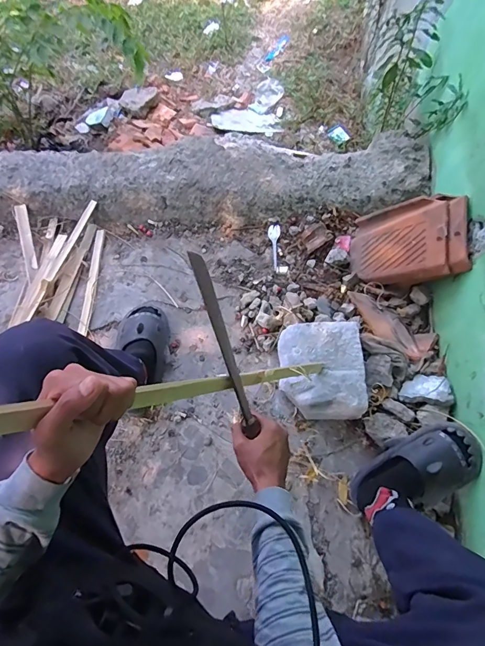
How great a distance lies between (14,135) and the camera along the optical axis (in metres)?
1.862

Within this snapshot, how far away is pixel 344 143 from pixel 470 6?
788mm

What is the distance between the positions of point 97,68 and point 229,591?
256.3 centimetres

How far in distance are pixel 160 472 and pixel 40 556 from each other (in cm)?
49.5

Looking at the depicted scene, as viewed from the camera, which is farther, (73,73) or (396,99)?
(73,73)

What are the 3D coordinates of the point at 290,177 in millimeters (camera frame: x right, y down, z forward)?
(149, -453, 1203)

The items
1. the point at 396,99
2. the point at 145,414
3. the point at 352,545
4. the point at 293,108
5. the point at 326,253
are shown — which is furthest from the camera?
the point at 293,108

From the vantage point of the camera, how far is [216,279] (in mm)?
1147

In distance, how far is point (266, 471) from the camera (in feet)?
1.860

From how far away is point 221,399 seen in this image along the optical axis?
3.292 ft

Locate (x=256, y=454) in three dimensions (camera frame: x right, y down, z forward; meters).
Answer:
(0.022, 0.196, 0.576)

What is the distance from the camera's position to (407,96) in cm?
132.8

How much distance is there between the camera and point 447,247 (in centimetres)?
90.5

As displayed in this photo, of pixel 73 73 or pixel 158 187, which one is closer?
pixel 158 187

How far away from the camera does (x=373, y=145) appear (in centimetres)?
119.7

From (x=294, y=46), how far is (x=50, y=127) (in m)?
1.548

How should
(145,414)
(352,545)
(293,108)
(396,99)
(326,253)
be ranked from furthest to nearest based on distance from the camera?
1. (293,108)
2. (396,99)
3. (326,253)
4. (145,414)
5. (352,545)

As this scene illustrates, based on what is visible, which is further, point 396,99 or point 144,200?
point 396,99

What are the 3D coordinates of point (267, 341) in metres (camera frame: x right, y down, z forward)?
(0.069, 0.049, 1.055)

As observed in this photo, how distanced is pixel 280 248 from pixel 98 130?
138.6cm

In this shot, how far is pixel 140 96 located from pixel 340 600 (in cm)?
226.8

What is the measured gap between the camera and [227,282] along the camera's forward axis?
1.138 m

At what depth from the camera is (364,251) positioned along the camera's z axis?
1.103m
